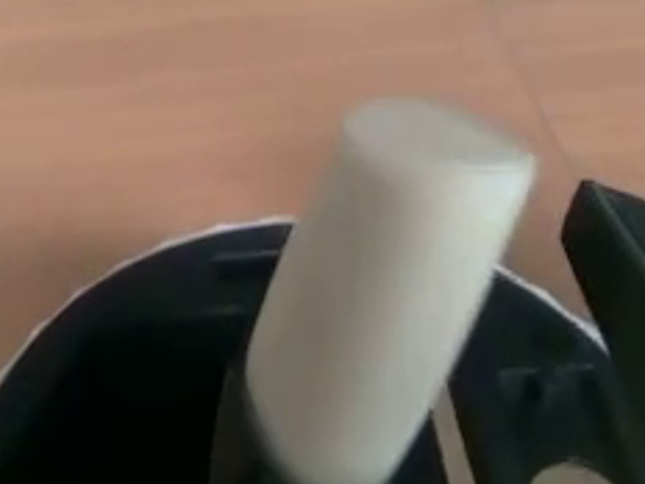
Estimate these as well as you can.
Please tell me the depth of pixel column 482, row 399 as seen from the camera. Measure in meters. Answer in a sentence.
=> Pixel column 482, row 399 sits 0.199 m from the camera.
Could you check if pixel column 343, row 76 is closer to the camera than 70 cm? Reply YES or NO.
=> YES.
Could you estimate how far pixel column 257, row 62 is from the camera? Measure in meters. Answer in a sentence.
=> From the lens, pixel column 257, row 62 is about 0.562 m away.
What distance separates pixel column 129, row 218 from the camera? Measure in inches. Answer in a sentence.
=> Pixel column 129, row 218 lies at roughly 18.8 in from the camera.
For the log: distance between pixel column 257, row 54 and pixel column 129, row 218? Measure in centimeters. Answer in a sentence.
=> The real-world distance between pixel column 257, row 54 and pixel column 129, row 218 is approximately 15.1 cm.
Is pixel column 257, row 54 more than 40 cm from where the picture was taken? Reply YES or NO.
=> YES.
